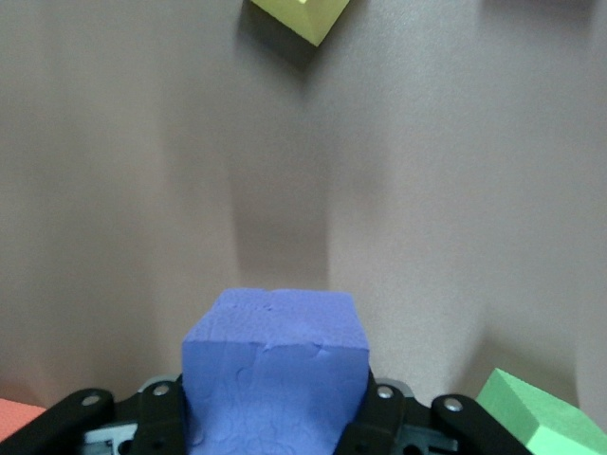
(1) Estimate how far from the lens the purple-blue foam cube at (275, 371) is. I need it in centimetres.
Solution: roughly 11.1 centimetres
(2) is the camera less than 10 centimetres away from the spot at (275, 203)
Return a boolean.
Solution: false
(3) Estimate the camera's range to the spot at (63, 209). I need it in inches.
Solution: roughly 10.7 inches
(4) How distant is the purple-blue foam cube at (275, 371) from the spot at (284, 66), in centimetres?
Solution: roughly 19.6 centimetres
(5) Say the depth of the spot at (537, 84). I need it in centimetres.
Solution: roughly 21.8 centimetres
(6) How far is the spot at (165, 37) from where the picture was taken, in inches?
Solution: roughly 9.7 inches
